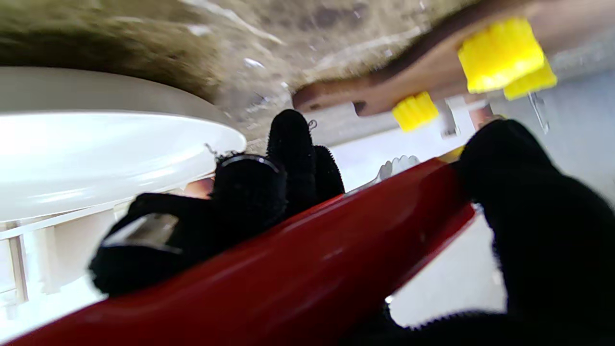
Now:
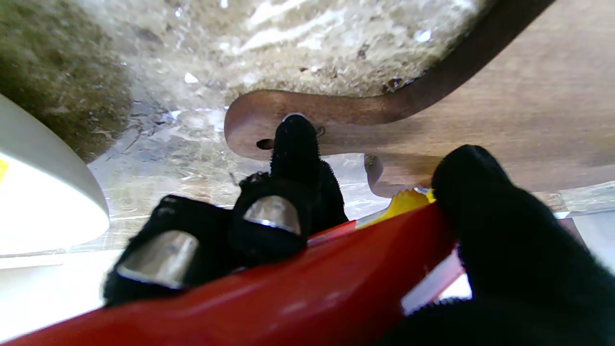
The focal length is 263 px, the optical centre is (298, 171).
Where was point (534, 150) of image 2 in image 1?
[445, 83]
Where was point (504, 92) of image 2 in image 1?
[424, 70]
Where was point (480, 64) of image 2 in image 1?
[412, 64]
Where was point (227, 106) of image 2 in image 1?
[295, 92]
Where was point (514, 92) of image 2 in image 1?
[428, 69]
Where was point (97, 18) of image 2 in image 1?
[262, 74]
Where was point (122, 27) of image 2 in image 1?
[269, 75]
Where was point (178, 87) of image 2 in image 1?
[277, 89]
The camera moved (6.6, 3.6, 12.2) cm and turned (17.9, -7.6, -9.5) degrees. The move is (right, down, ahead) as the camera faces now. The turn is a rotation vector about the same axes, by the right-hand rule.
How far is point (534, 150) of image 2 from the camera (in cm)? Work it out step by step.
In image 1: (445, 83)
Lens distortion: small
With the camera's turn undone = (445, 83) rotated by (-17.9, 7.6, 9.5) degrees = (494, 193)
Parallax in y = 193 - 150 = 43 px
Pixels from centre = 193 - 171 = 22 px
Depth = (focal length * move down - pixels from centre * move ahead) / parallax = (263 * 3.6 - 22 * 12.2) / 43 = (946.8 - 268.4) / 43 = 678.4 / 43 = 15.8 cm
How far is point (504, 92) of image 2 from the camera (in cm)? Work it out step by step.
In image 1: (424, 70)
Lens distortion: small
With the camera's turn undone = (424, 70) rotated by (-17.9, 7.6, 9.5) degrees = (470, 177)
Parallax in y = 177 - 92 = 85 px
Pixels from centre = 177 - 171 = 6 px
Depth = (focal length * move down - pixels from centre * move ahead) / parallax = (263 * 3.6 - 6 * 12.2) / 85 = (946.8 - 73.2) / 85 = 873.6 / 85 = 10.3 cm
